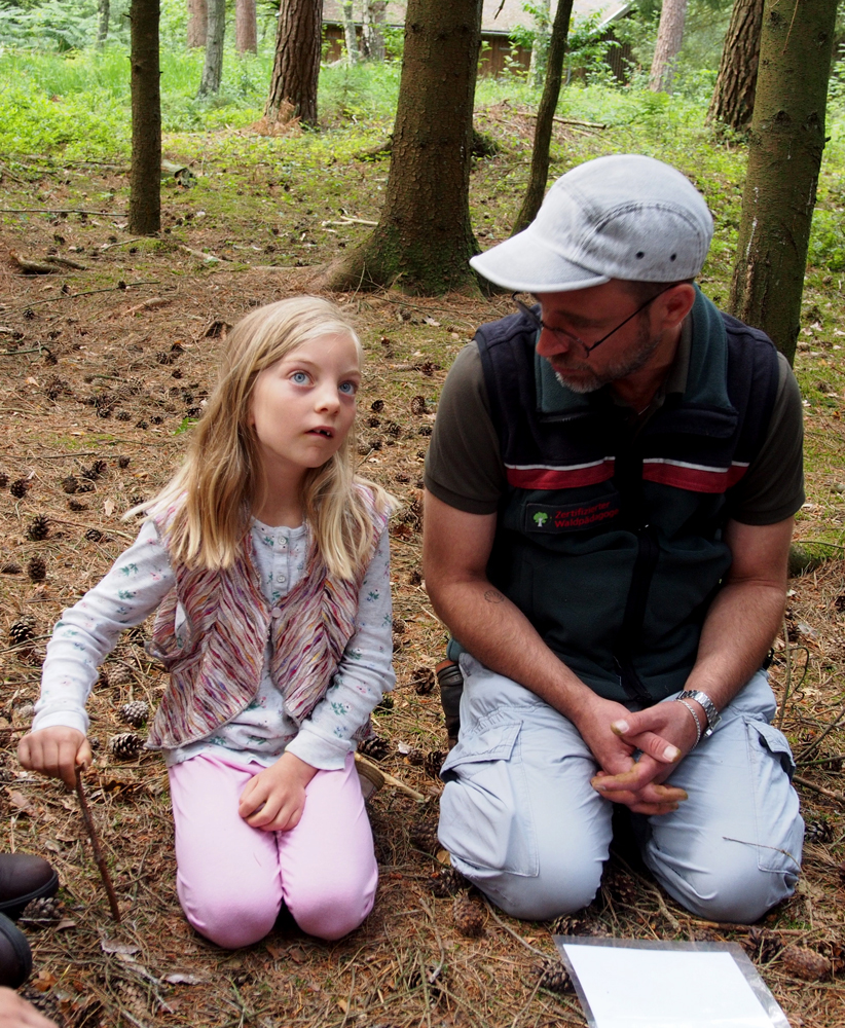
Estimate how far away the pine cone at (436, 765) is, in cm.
273.8
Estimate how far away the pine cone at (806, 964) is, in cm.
205.9
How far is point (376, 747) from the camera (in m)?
2.758
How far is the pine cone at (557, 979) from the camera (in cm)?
199.9
